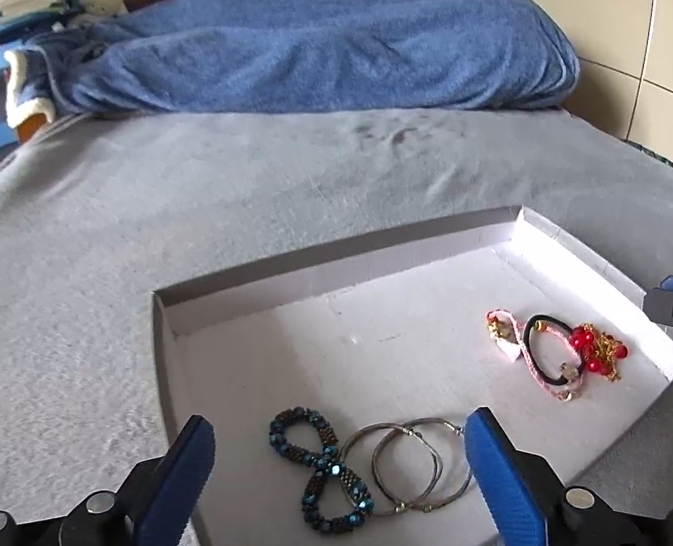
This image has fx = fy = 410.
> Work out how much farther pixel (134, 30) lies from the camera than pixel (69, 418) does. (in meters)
about 0.684 m
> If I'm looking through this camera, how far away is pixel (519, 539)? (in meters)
about 0.065 m
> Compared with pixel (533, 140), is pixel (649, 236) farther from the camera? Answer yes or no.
no
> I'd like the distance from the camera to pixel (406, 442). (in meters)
about 0.178 m
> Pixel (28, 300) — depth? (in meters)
about 0.257 m
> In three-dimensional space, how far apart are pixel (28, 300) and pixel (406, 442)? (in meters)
about 0.298 m
